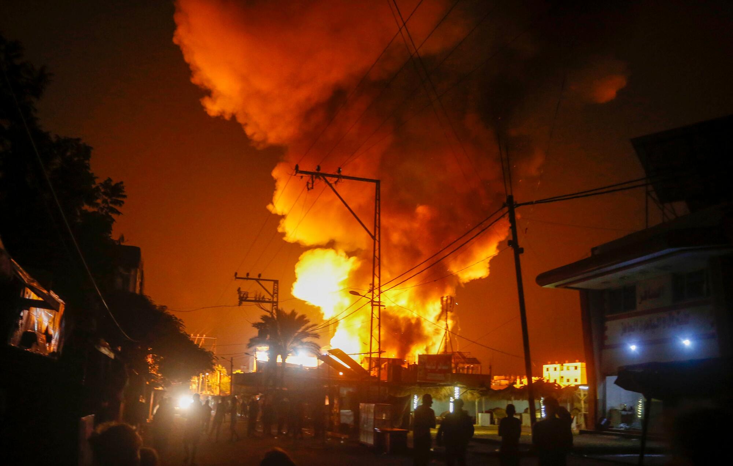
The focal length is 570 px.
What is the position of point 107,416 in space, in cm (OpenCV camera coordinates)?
(-844, 600, 1850)

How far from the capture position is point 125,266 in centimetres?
3259

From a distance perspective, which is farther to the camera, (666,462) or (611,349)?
(611,349)

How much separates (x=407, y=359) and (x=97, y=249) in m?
47.2

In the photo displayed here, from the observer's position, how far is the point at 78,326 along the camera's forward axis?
14.5 metres

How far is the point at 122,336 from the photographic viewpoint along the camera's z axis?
20.0 m

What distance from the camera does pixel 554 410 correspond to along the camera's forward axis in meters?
7.39

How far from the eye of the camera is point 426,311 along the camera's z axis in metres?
59.1

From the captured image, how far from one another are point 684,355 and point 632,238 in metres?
5.48

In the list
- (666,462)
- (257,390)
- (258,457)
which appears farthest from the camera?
(257,390)

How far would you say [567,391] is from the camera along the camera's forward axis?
102 feet

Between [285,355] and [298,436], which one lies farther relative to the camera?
[285,355]

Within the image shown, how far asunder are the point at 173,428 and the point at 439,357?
61.9 ft

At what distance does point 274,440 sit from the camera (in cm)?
2369

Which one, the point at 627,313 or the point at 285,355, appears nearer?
the point at 627,313

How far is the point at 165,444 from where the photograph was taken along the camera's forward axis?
12.8m

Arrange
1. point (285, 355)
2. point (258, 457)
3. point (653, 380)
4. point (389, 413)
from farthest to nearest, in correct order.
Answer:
point (285, 355) > point (389, 413) > point (258, 457) > point (653, 380)

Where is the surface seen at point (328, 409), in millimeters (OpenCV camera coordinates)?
(-1993, 9303, 29828)

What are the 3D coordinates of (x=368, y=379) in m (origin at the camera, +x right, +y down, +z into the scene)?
(0.09, 6.55, 25.30)

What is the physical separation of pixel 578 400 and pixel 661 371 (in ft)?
84.2

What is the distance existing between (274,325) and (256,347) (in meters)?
17.9

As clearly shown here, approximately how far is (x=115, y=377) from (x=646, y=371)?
18.7 meters

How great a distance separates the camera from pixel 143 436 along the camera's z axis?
2191 centimetres
